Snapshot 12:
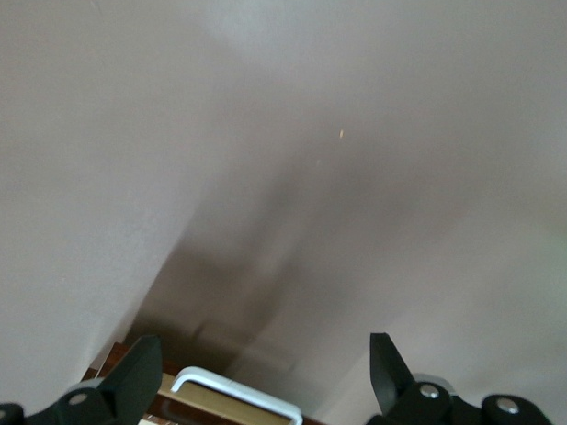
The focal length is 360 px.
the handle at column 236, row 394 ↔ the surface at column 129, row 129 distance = 33 centimetres
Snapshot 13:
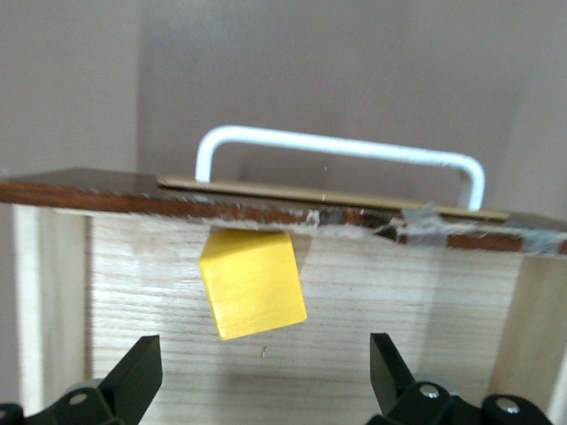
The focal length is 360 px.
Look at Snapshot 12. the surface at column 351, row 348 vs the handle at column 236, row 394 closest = The handle at column 236, row 394
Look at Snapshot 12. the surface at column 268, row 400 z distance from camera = 42 centimetres
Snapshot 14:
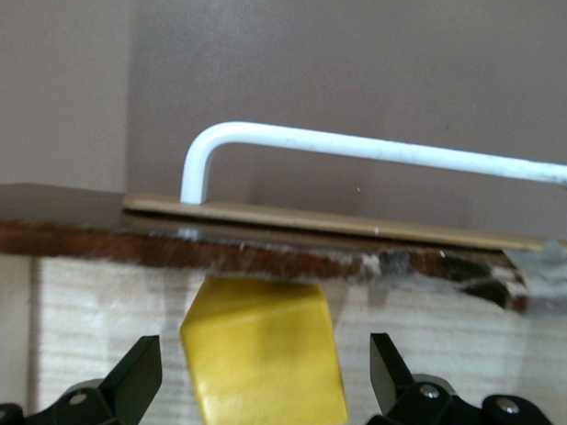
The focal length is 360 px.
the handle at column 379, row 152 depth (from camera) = 13 centimetres
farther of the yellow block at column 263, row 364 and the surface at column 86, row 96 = The surface at column 86, row 96
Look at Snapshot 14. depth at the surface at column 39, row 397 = 17 centimetres
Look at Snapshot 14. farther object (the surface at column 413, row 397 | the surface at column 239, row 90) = The surface at column 239, row 90
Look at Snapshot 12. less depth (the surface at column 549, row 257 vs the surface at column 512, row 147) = The surface at column 512, row 147
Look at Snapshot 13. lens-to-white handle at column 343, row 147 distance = 19 centimetres
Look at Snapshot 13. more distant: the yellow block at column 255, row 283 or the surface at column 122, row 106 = The surface at column 122, row 106
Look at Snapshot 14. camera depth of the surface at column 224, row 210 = 12 centimetres
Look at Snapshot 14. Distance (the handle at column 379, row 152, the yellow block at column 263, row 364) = 8 centimetres
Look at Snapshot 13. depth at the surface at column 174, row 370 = 25 centimetres
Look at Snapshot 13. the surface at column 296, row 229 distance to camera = 17 centimetres
